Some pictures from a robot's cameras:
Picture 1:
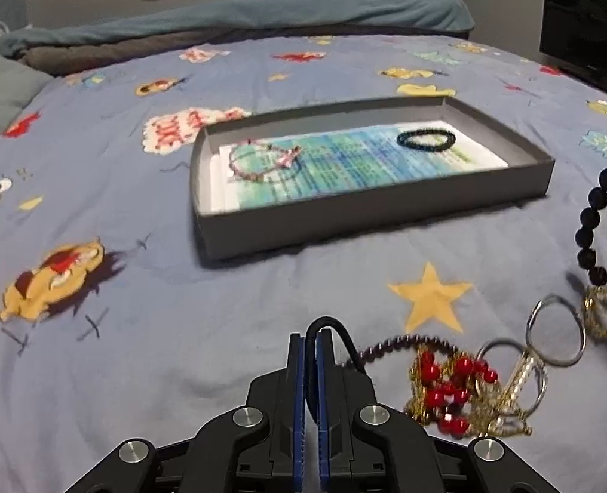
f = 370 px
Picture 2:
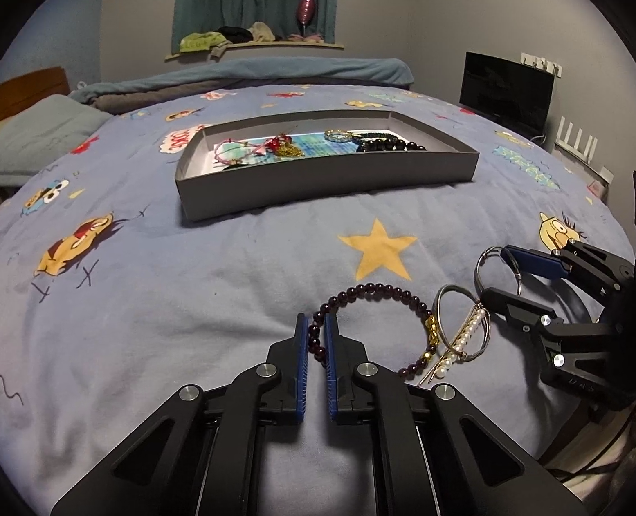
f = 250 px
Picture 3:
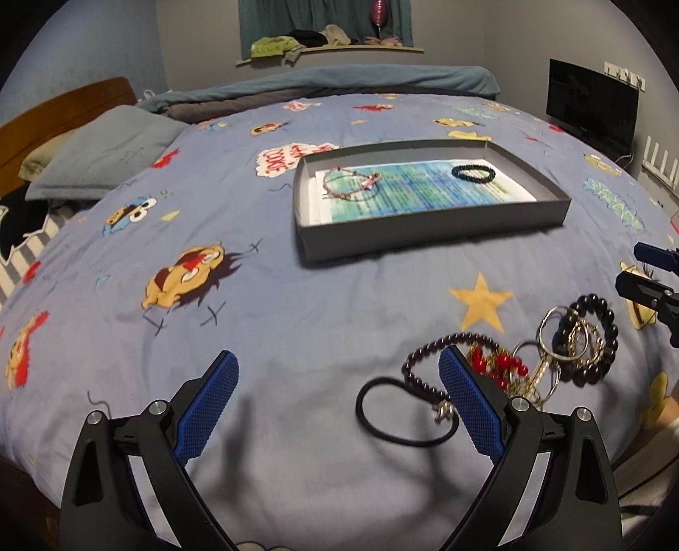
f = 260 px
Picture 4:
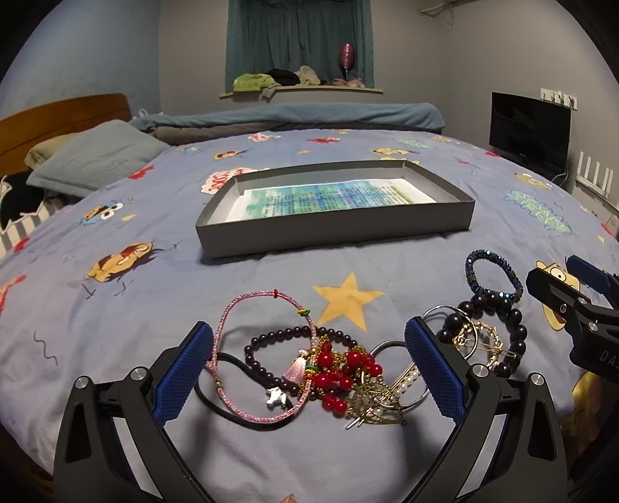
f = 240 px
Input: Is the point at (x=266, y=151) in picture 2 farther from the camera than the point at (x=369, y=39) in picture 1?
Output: no
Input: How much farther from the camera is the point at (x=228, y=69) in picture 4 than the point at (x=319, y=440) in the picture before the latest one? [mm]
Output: 1535 mm
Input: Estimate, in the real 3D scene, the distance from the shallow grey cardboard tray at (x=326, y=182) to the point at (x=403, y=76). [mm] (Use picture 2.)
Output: 1341 mm
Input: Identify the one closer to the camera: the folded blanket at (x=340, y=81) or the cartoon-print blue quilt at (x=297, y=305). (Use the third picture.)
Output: the cartoon-print blue quilt
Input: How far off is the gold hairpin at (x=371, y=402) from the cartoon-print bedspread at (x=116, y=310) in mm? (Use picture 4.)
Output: 203 mm
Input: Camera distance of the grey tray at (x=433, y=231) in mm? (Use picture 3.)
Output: 203 mm
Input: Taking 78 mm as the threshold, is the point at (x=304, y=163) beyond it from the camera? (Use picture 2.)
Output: yes
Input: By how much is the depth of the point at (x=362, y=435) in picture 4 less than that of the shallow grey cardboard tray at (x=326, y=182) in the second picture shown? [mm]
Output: 86 mm
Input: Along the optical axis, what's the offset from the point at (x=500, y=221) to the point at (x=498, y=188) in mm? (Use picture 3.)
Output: 76 mm
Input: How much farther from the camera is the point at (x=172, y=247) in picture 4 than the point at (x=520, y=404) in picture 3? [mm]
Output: 182 mm
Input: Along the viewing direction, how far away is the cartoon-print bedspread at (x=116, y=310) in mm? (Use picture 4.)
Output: 147 mm
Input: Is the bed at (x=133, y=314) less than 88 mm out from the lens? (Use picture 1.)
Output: no
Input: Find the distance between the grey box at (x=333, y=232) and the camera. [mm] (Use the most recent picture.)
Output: 212 mm
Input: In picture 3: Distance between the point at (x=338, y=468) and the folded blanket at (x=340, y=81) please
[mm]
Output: 1280 mm
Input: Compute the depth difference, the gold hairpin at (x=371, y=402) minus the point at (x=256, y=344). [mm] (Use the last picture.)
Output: -32 mm
